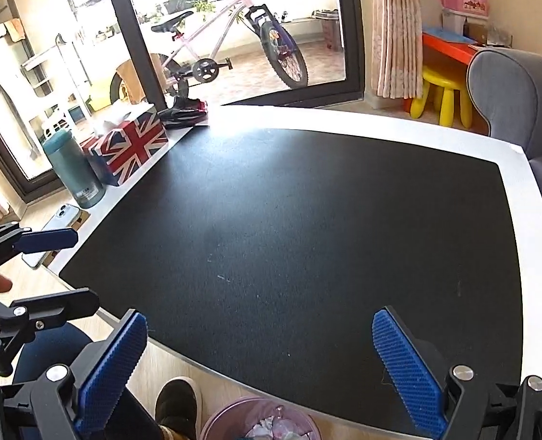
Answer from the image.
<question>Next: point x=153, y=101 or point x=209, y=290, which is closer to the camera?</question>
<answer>Point x=209, y=290</answer>
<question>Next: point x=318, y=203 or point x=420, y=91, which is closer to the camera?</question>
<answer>Point x=318, y=203</answer>
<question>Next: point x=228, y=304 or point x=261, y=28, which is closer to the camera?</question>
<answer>Point x=228, y=304</answer>
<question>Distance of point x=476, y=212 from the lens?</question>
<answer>~0.343 metres</answer>
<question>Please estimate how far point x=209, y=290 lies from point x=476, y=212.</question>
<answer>~0.373 metres</answer>
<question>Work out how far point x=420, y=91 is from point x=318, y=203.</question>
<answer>~1.205 metres</answer>
